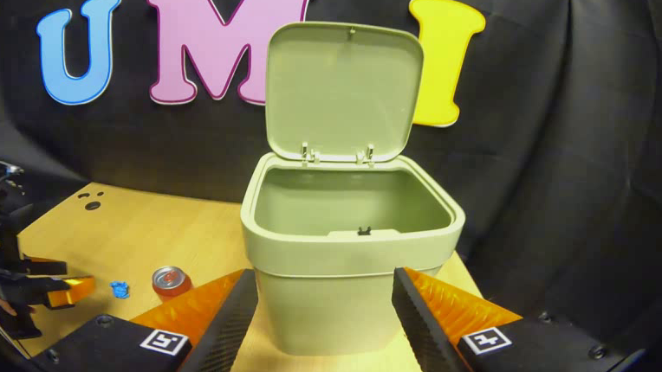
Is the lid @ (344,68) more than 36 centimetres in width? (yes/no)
no
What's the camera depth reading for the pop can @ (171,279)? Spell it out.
thirty-one centimetres
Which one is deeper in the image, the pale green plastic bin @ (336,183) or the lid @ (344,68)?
the pale green plastic bin
